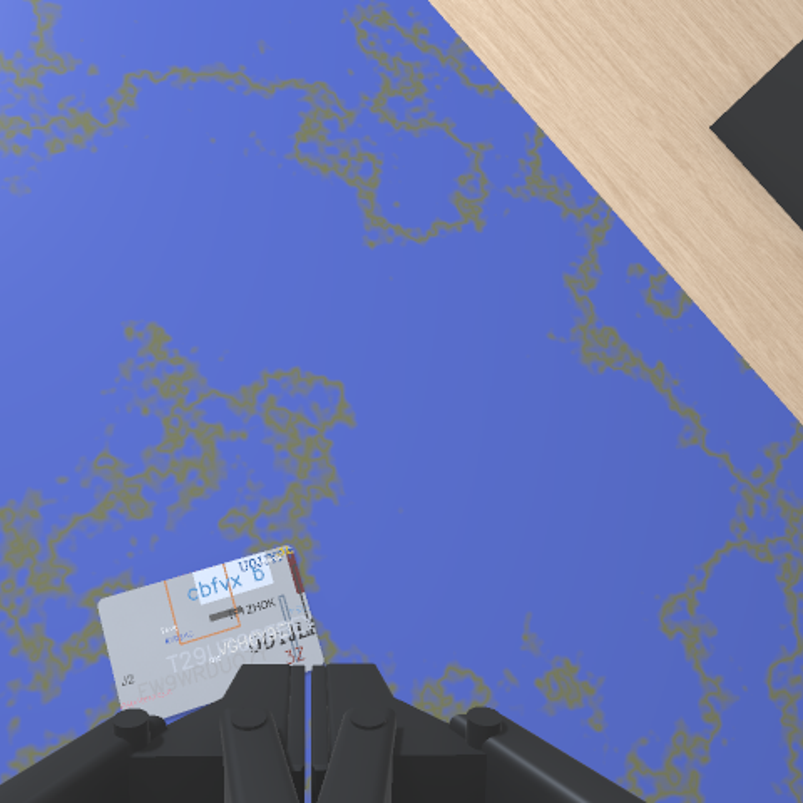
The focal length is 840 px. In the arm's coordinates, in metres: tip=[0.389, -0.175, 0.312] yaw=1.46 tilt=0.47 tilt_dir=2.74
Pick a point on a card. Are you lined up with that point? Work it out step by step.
Card: at (206, 631)
Spot straight below the gripper: (229, 652)
Gap right in the image ≈ -0.010 m
Gap up in the image ≈ 0.009 m
Image right, in the arm's axes = (cos(yaw), sin(yaw)) = (cos(1.46), sin(1.46)) = (0.111, 0.994)
Image up, in the arm's axes = (-sin(yaw), cos(yaw)) = (-0.994, 0.111)
Move = gap right × image right + gap up × image up = -0.010 × (0.111, 0.994) + 0.009 × (-0.994, 0.111) = (-0.010, -0.009) m
Target = tip + move = (0.389, -0.175) + (-0.010, -0.009) = (0.379, -0.184) m
Length of the move = √((-0.010)² + (-0.009)²) = 0.013 m
Lined up (within 0.02 m)? 0.013 < 0.02, so yes
